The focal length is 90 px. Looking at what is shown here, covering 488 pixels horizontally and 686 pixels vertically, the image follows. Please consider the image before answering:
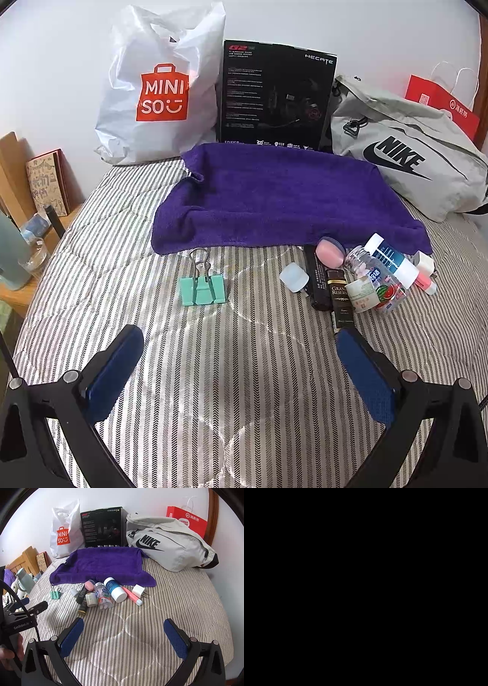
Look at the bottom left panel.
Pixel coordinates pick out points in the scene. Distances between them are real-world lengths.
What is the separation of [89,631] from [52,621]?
12.6 cm

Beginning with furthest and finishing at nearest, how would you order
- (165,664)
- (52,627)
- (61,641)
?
(52,627)
(165,664)
(61,641)

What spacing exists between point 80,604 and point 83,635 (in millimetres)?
93

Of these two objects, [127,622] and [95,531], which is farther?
[95,531]

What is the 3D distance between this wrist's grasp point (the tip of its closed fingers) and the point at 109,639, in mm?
102

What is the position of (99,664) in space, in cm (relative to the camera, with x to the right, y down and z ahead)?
(-5.4, 15.9, 15.2)

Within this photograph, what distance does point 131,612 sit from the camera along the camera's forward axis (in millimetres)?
238

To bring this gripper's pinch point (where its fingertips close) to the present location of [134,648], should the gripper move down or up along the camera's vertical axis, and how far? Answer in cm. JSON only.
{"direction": "down", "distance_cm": 8.8}

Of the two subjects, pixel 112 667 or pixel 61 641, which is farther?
pixel 112 667

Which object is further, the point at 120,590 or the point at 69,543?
the point at 69,543

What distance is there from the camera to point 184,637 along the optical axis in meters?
0.065

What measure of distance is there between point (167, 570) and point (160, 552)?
0.267 feet

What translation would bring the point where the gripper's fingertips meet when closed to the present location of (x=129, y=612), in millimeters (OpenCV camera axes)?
(12, 17, 109)

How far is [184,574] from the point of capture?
0.337 m

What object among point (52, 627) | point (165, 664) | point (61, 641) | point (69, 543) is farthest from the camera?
point (69, 543)

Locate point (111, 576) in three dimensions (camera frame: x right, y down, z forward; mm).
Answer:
(-37, -45, 281)

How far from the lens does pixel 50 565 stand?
42.1cm

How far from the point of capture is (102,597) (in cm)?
22.4

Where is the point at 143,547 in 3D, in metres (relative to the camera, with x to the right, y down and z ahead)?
(0.084, -0.191, 0.370)

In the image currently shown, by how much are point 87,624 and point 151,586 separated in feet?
0.710

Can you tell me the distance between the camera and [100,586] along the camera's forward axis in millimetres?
259

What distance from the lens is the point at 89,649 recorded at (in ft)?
0.569

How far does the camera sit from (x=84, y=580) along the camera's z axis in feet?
0.975

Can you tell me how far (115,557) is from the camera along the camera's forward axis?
40.1 cm

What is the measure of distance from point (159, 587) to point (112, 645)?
0.719 feet

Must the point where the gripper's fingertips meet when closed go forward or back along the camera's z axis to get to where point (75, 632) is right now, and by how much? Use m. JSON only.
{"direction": "back", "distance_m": 0.045}

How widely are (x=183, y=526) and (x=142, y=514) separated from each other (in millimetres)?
229
